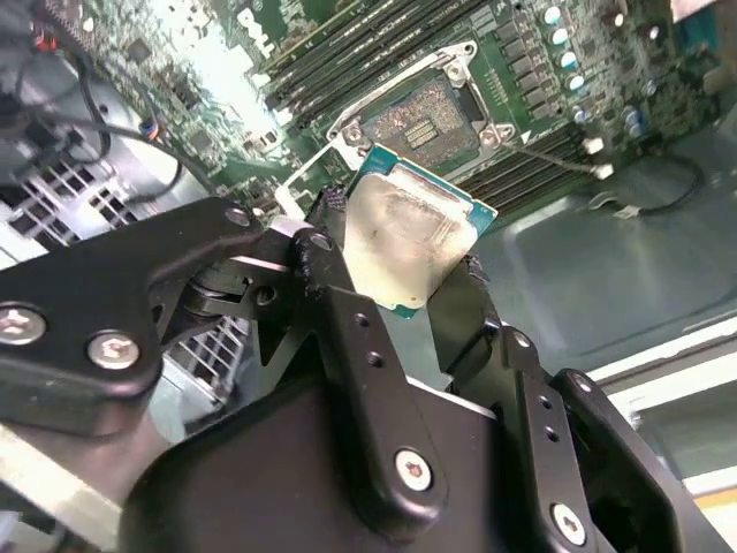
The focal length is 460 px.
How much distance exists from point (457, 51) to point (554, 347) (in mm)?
172

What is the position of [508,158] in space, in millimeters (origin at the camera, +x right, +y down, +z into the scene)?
(92, -75, 294)

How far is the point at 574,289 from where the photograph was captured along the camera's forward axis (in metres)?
0.254

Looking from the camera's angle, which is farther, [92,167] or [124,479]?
[92,167]

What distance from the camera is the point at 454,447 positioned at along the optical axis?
0.079 meters

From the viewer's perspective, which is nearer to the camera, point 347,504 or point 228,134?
point 347,504

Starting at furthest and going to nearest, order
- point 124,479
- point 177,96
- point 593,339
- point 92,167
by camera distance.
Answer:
point 92,167 > point 177,96 > point 593,339 > point 124,479

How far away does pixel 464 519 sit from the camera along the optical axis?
6.7cm

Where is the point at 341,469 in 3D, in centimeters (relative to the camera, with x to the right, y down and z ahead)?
(-0.4, 2.8, 6.5)

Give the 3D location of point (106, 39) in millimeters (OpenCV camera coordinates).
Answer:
(-149, -135, 259)

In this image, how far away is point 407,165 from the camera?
13.6cm

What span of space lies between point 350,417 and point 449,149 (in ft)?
0.817

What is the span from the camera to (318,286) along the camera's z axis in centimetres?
9.7

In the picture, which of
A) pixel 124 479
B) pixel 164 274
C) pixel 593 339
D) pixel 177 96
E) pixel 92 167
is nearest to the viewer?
pixel 124 479

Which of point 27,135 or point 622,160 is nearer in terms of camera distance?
point 27,135

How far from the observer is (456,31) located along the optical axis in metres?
0.254

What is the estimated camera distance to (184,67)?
267 mm

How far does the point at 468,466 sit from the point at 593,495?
0.038 metres

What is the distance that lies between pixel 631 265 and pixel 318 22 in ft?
0.711

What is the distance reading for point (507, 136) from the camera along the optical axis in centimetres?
28.6

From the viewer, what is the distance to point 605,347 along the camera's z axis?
0.214 metres

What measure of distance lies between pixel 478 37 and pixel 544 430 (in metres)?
0.237

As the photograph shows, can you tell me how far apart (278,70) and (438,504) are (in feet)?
0.846
